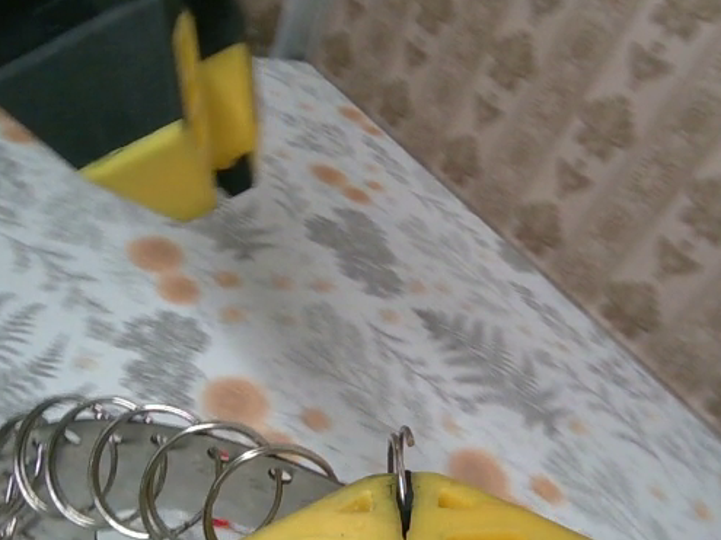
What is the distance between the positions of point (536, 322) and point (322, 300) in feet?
0.73

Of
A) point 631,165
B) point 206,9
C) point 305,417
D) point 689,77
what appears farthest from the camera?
point 631,165

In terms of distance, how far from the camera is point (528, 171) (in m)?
0.67

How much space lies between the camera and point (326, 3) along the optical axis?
0.87 m

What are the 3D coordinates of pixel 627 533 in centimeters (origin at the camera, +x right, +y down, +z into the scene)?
(19.3, 19.1, 39.1)

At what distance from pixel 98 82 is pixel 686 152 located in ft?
1.77

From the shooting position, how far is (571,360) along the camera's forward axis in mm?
526

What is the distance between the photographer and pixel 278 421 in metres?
0.37

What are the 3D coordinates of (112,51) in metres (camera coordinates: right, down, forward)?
(-0.068, -0.060, 0.162)

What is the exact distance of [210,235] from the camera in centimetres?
48.7

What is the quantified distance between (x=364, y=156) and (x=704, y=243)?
38.4 centimetres

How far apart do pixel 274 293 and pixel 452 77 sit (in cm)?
41.7

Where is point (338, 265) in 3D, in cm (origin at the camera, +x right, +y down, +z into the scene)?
(-1.9, -0.4, 51.6)

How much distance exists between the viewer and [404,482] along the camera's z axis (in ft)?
0.27

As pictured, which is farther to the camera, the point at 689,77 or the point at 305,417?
the point at 689,77

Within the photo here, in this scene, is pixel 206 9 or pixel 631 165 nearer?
pixel 206 9

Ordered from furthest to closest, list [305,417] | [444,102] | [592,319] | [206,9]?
[444,102] > [592,319] > [305,417] > [206,9]

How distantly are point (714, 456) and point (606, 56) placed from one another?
40.6 cm

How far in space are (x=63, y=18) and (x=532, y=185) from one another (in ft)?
1.89

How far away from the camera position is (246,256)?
0.48 metres

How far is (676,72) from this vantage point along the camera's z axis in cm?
52.8

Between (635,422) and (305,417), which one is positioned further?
(635,422)

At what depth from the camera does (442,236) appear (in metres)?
0.62
